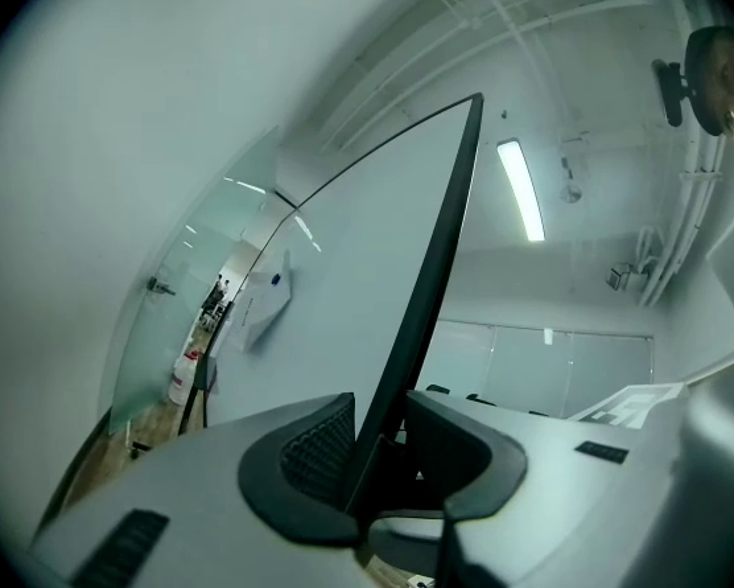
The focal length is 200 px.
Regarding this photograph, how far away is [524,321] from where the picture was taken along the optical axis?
239.8 cm

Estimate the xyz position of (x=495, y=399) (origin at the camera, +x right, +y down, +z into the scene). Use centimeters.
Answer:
(172.6, 143.1, 219.6)

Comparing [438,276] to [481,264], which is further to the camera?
[481,264]

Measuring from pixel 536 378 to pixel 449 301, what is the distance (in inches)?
72.68

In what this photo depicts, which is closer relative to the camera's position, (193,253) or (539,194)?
(193,253)

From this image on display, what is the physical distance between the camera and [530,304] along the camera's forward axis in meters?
2.436

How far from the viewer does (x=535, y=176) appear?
5.040ft

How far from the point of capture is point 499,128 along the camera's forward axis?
1374mm

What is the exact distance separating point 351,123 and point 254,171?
1.281 meters

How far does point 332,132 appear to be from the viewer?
196.9 centimetres

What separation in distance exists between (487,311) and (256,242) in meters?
3.666

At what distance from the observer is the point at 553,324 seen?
6.891 ft

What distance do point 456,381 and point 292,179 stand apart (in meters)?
3.490

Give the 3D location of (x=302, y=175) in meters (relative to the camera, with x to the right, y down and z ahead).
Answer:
(-0.758, -1.392, 2.104)

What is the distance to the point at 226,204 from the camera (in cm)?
127.2

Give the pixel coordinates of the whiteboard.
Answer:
[335,296]

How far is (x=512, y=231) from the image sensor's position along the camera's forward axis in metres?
2.348

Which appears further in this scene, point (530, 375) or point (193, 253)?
point (530, 375)
